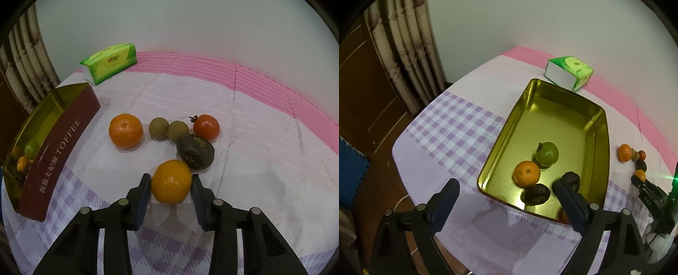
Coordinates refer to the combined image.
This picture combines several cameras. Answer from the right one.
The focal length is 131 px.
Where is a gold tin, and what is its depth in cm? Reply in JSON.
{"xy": [551, 127], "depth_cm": 24.4}
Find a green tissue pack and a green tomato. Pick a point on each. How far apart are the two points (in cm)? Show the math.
Green tissue pack: pixel (569, 72), depth: about 26.3 cm
Green tomato: pixel (547, 153), depth: about 18.3 cm
Gap across the image: about 21.1 cm
Depth gap = 26.3 - 18.3 = 8.0 cm
Straight-line distance = sqrt(gap across the image^2 + depth gap^2) = sqrt(21.1^2 + 8.0^2) = 22.6 cm
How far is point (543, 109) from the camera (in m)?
0.264
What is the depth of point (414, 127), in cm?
23.0
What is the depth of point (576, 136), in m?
0.238
